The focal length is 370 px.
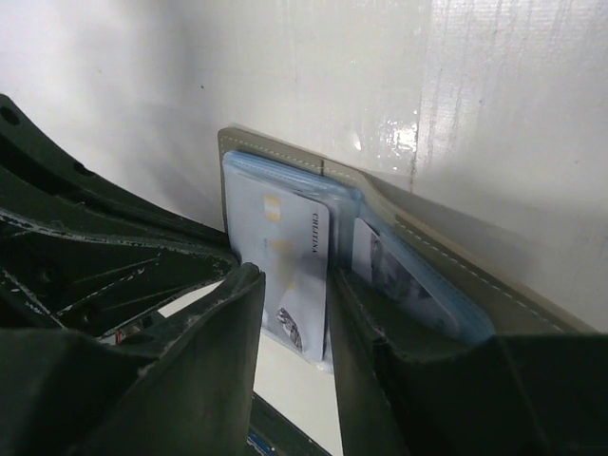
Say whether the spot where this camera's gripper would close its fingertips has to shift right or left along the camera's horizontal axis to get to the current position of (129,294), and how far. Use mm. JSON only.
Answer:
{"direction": "left", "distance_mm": 78}

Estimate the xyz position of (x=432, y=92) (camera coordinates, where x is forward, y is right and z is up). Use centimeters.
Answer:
(10.5, 3.7, 3.8)

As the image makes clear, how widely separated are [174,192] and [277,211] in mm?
109

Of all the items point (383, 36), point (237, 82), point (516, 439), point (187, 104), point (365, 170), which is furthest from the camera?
point (187, 104)

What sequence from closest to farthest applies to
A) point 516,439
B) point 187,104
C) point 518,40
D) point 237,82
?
point 516,439 → point 518,40 → point 237,82 → point 187,104

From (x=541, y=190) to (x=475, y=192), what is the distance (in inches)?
0.65

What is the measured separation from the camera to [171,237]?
0.552 ft

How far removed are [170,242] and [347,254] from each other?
81 mm

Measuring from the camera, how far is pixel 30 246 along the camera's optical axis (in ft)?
0.481

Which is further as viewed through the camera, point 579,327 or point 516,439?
point 579,327

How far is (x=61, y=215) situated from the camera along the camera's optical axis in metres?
0.141

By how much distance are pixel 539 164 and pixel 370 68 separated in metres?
0.055

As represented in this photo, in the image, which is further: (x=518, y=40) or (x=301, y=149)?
(x=301, y=149)

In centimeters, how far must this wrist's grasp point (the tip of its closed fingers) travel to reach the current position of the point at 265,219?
2.5

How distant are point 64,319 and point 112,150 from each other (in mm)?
150

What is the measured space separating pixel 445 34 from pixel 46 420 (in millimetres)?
111

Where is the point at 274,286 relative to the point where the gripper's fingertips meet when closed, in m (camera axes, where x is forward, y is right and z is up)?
(0.022, -0.010, -0.010)

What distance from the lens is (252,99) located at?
0.154 meters

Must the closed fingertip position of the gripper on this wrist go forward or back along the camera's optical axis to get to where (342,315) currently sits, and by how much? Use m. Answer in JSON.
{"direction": "back", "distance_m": 0.035}

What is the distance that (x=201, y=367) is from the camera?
0.220 feet

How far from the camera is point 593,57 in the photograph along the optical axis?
8.0 cm

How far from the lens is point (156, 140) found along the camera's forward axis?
0.727 ft

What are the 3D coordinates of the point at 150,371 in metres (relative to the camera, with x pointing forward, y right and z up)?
(0.045, -0.019, -0.018)

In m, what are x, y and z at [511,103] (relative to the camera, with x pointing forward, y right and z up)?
(0.093, 0.053, 0.031)

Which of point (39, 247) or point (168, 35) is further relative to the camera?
point (168, 35)

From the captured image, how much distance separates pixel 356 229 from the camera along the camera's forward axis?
131mm

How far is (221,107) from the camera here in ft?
0.557
